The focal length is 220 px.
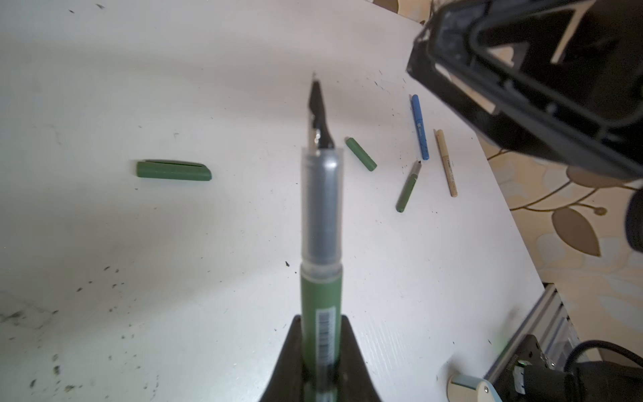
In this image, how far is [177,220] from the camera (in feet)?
0.668

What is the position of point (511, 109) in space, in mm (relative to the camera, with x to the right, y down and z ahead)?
(69, -31, 81)

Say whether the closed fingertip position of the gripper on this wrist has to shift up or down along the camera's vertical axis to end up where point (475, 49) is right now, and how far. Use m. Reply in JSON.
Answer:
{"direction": "up", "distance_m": 0.101}

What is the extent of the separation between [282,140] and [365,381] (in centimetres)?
25.9

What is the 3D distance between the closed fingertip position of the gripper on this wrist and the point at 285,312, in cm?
14.6

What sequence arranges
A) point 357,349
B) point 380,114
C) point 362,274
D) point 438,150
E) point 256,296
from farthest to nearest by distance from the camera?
1. point 438,150
2. point 380,114
3. point 362,274
4. point 256,296
5. point 357,349

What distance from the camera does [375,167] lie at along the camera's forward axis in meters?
0.341

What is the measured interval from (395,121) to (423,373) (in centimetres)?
36.9

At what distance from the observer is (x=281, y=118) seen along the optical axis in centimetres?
29.4

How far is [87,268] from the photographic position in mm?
166

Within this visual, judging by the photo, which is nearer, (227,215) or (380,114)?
(227,215)

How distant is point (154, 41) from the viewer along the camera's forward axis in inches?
9.52

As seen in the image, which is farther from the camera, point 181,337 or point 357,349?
point 181,337

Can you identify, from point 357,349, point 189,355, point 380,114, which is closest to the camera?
point 357,349

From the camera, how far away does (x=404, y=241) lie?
0.336 metres

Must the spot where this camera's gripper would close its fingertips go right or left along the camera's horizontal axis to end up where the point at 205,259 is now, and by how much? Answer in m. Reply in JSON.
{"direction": "left", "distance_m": 0.105}

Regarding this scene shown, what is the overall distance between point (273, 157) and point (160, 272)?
0.154 metres

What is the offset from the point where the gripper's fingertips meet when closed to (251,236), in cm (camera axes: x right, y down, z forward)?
(-7.1, -1.6, 13.7)

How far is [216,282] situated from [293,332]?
0.501 ft

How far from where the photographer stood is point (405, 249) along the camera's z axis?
33.4 centimetres

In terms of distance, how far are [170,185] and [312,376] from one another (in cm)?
20.7

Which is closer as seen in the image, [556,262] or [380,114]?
[380,114]

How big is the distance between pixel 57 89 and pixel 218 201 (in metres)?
0.153

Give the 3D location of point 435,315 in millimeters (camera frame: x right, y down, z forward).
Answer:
(165, 155, 323)

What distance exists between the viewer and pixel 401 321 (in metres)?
0.291

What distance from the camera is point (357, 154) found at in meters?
0.338

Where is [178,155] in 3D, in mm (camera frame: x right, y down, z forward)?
(-140, -41, 220)
